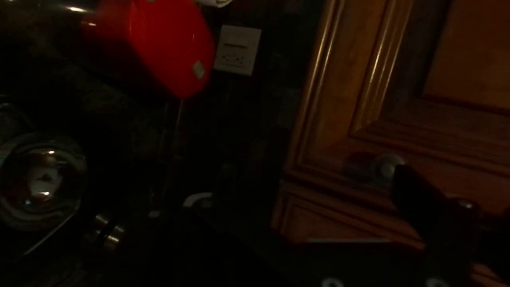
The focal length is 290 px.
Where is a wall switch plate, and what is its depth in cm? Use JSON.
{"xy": [240, 38], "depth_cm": 72.8}
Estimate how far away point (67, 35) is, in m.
0.502
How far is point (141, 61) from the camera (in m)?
0.424
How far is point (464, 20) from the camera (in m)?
0.227
